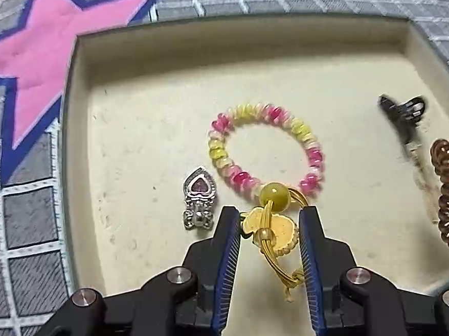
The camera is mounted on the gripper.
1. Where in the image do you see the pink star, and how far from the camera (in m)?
61,31, 0.220 m
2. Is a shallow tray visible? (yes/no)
Yes
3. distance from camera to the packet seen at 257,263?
This photo doesn't show any packet.
